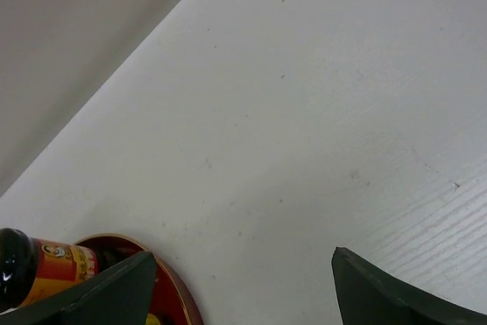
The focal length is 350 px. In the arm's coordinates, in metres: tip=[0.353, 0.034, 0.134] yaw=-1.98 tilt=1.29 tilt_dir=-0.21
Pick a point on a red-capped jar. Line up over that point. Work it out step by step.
Red-capped jar: at (20, 270)
Spot straight below the gripper: (339, 287)
Gap right in the picture ~ -0.201 m
Gap up in the picture ~ 0.015 m
Picture right, in the arm's axes = (cos(yaw), sin(yaw)) = (cos(-1.98), sin(-1.98)) = (-0.398, -0.917)
Picture up, in the arm's axes = (-sin(yaw), cos(yaw)) = (0.917, -0.398)
Move = gap right * picture right + gap up * picture up = -0.201 * (-0.398, -0.917) + 0.015 * (0.917, -0.398) = (0.094, 0.178) m
New position = tip + move = (0.353, 0.034) + (0.094, 0.178) = (0.447, 0.212) m
Length of the move = sqrt(0.094**2 + 0.178**2) = 0.201 m
Lined up before the move (within 0.02 m)? 0.201 >= 0.02, so no
